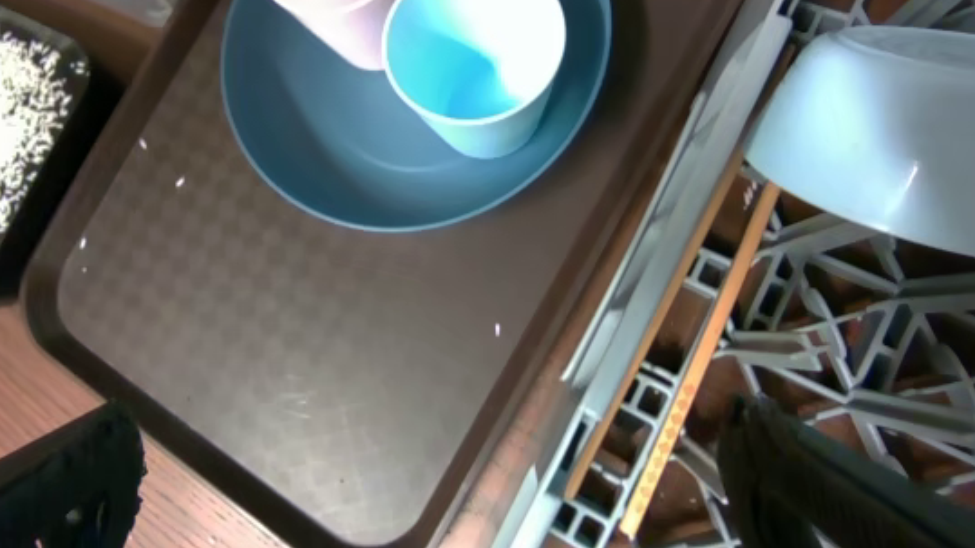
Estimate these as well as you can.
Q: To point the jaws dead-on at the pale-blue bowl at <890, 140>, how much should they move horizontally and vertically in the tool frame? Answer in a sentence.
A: Move the gripper 5.8 inches to the right and 0.9 inches up.
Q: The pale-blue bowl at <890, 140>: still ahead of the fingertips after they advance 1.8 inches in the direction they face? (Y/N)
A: Y
